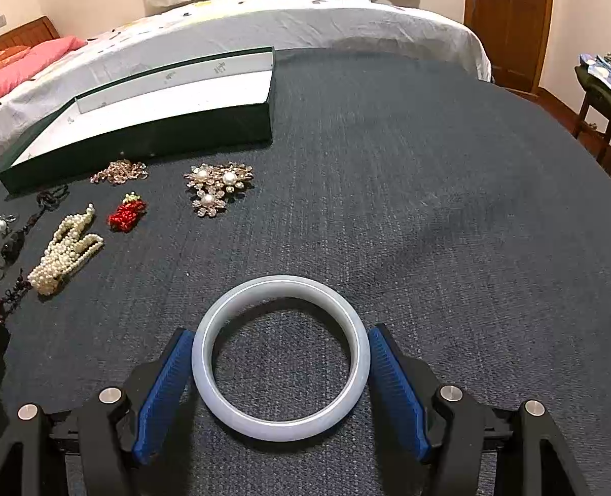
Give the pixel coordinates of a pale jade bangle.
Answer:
(280, 360)

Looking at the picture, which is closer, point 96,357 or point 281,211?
point 96,357

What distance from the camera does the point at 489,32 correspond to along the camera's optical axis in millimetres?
1471

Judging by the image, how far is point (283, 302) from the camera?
5.65 inches

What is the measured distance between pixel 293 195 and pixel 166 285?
95mm

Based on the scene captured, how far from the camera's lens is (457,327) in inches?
5.11

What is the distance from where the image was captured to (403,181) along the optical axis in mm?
201

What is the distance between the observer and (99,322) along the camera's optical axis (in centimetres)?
13.7

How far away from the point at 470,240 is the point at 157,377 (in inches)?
6.65

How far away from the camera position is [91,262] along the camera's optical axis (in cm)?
16.6

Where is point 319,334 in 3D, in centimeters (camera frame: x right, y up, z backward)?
(0.6, -3.7, -13.2)

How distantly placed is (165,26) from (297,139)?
79.4cm

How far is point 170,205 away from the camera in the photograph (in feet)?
0.644

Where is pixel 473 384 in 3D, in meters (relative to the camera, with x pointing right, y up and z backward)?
(0.074, -0.058, -0.111)

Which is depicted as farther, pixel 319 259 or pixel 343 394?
pixel 319 259

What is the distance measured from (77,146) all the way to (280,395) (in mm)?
268

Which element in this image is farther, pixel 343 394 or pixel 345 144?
pixel 345 144

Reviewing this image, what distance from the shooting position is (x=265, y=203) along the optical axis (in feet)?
0.627
